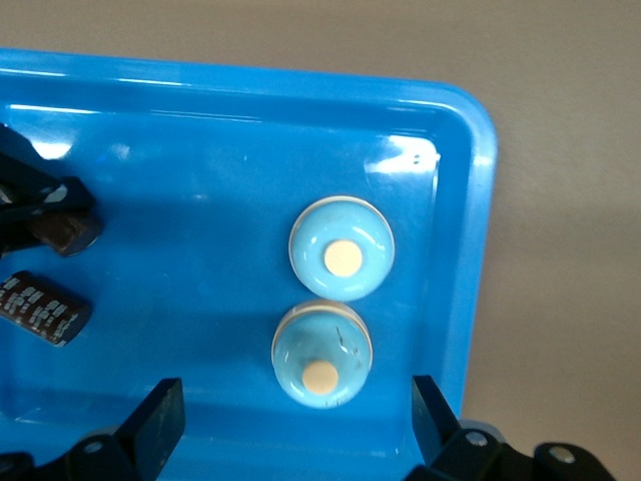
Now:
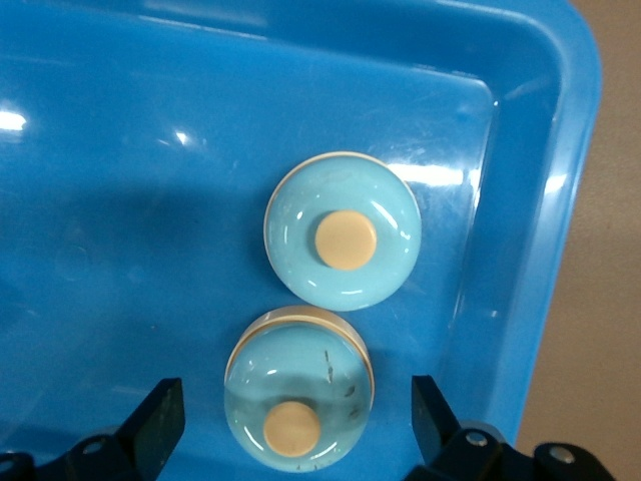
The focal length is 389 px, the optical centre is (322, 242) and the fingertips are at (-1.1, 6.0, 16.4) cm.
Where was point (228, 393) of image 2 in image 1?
[276, 360]
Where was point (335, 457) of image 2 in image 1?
[349, 395]
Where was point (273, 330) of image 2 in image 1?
[301, 317]
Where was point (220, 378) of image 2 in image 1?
[266, 354]
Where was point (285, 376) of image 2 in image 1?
[312, 345]
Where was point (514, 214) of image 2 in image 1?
[452, 229]
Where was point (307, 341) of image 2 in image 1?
[324, 322]
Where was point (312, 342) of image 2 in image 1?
[328, 323]
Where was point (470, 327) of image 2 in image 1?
[431, 305]
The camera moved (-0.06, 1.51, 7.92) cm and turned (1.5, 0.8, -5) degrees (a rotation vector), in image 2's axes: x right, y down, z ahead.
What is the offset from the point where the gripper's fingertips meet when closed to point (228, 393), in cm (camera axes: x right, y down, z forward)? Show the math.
Same point in image 1: (276, 360)
Lens distortion: small
With the camera's turn undone = (276, 360) rotated by (-1.5, -0.8, 5) degrees = (259, 367)
Disparity in x = 259 - 228 = 31 px
Pixels from centre = 259 - 322 = -63 px
Depth = (focal length * move right - pixels from centre * move ahead) / disparity = (389 * (-0.06) - (-63) * 7.92) / 31 = (-23.34 - (-498.96)) / 31 = 475.62 / 31 = 15.3 cm
Right of the camera = (x - centre x) * depth / focal length = (228 - 322) * 15.3 / 389 = -3.7 cm
Down from the camera = (y - centre y) * depth / focal length = (393 - 242) * 15.3 / 389 = 5.9 cm
Offset = (right, down, depth) - fingertips = (-3.7, 5.9, 15.3) - (-1.1, 6.0, 16.4) = (-2.6, -0.1, -1.1) cm
Between the fingers? maybe
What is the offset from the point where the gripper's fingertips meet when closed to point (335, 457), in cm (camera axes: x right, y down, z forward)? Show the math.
Same point in image 1: (349, 395)
Lens distortion: small
With the camera's turn undone = (349, 395) rotated by (-1.5, -0.8, 5) degrees = (330, 408)
Disparity in y = 408 - 457 = -49 px
Pixels from centre = 408 - 242 = 166 px
Depth = (focal length * move down - pixels from centre * move ahead) / disparity = (389 * 1.51 - 166 * 7.92) / (-49) = (587.39 - 1314.72) / (-49) = -727.33 / (-49) = 14.8 cm
Right of the camera = (x - centre x) * depth / focal length = (335 - 322) * 14.8 / 389 = 0.5 cm
Down from the camera = (y - centre y) * depth / focal length = (457 - 242) * 14.8 / 389 = 8.2 cm
Offset = (right, down, depth) - fingertips = (0.5, 8.2, 14.8) - (-1.1, 6.0, 16.4) = (1.6, 2.2, -1.6) cm
Between the fingers? no
